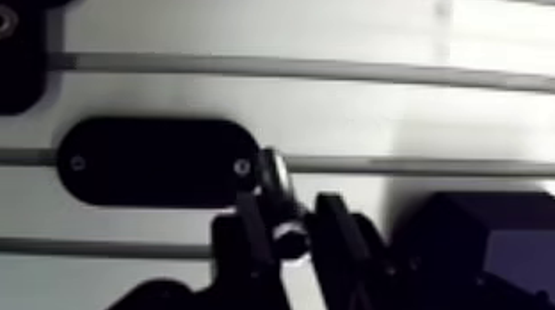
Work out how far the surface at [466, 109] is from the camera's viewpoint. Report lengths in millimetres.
369 mm
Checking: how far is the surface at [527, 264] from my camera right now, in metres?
0.315 m
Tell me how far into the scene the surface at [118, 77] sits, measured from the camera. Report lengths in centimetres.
33.7 cm
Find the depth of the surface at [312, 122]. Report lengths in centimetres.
35.7 cm
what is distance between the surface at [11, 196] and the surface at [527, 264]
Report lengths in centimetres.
26.6 cm
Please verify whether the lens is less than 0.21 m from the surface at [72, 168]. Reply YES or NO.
NO
